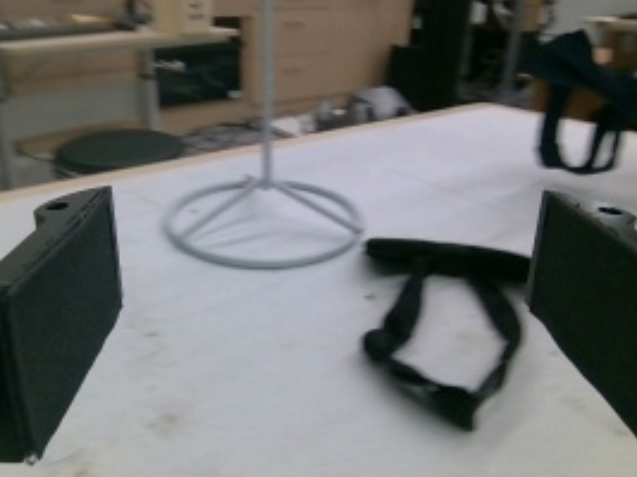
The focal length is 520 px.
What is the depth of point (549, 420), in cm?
20.2
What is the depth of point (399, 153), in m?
0.511
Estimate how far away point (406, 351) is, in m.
0.237
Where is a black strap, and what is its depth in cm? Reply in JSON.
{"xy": [485, 265], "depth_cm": 28.8}
